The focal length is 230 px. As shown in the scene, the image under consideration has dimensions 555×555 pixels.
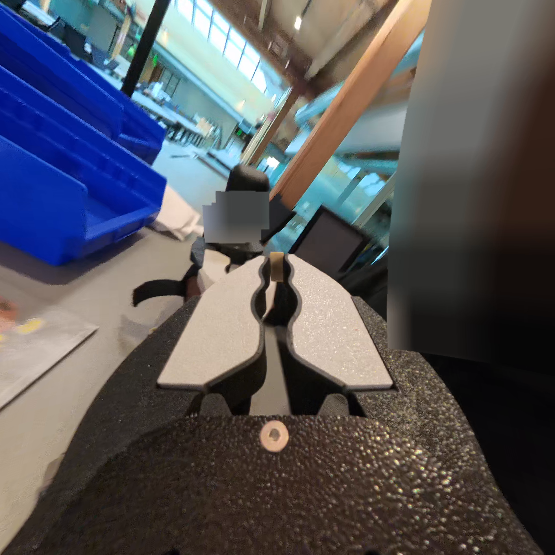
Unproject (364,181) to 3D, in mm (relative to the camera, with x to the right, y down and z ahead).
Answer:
(1694, -1864, 4542)

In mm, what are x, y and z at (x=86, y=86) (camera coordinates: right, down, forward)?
(-371, -371, 452)

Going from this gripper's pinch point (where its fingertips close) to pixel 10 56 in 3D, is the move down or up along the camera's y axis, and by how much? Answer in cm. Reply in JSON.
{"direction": "up", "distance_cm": 40.1}

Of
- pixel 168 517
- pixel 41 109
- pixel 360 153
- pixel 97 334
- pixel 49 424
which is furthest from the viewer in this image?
pixel 360 153

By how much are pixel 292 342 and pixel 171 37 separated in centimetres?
732.5

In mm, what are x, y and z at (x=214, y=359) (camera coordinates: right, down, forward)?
(-19, 24, 69)

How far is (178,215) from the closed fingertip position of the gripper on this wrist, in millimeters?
411

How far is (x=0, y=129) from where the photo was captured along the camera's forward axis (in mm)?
340

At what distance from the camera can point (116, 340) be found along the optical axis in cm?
22.6

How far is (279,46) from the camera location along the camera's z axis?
448.0 centimetres

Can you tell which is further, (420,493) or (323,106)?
(323,106)

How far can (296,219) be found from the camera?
472.0 centimetres

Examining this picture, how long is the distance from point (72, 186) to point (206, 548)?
268mm

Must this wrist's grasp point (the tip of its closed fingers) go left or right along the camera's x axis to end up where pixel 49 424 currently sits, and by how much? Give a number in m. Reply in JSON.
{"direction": "left", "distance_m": 0.148}

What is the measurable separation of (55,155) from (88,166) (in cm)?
4.5

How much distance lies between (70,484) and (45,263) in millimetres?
289

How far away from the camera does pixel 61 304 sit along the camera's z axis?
0.219m

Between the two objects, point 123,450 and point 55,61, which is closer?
point 123,450

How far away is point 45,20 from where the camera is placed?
11.916 ft

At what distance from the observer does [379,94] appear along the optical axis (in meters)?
3.902

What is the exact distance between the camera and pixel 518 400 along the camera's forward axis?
211 millimetres

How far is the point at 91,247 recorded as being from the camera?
0.250 metres

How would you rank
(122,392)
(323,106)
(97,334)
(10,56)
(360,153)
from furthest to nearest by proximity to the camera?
(360,153), (323,106), (10,56), (97,334), (122,392)

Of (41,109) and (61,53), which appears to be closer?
(41,109)

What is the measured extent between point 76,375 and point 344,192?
509.5cm

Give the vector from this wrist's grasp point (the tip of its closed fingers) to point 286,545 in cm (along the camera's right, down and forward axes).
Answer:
(0.2, 5.3, -10.7)

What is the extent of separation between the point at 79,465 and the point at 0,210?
0.290m
